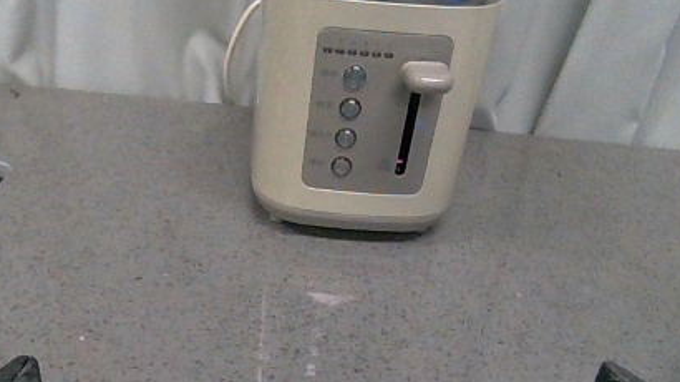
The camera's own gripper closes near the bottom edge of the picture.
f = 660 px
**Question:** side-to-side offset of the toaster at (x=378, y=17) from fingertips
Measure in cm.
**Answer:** right by 6.9 centimeters

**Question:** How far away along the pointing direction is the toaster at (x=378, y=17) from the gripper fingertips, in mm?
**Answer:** 337 millimeters

